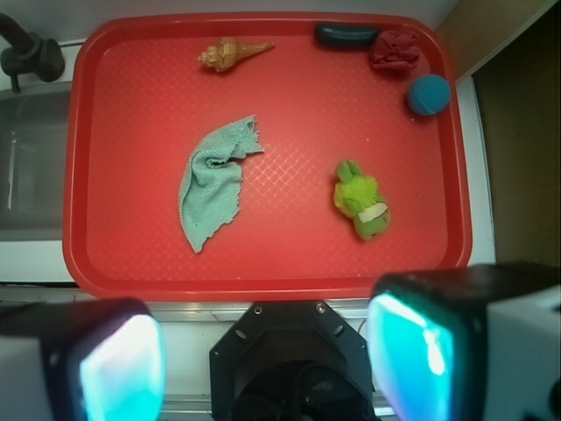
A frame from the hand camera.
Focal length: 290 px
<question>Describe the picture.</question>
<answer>A robot gripper hangs over a red tray holding a spiral shell, a teal cloth, a green plush toy, a blue ball, a crumpled dark red item and a dark elongated object.</answer>
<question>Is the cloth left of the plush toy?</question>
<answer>Yes, it is.</answer>
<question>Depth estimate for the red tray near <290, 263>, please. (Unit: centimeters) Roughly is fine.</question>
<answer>Its depth is about 28 cm.</answer>
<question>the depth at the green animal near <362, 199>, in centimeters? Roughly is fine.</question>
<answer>26 cm.</answer>
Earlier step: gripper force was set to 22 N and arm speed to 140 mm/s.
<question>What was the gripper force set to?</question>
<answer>22 N</answer>
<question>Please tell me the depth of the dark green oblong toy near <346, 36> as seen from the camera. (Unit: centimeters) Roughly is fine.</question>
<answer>It's roughly 29 cm from the lens.</answer>
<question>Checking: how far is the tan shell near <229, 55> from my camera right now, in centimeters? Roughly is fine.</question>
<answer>The tan shell near <229, 55> sits about 29 cm away.</answer>
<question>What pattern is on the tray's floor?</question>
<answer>It has a fine crosshatched diamond texture.</answer>
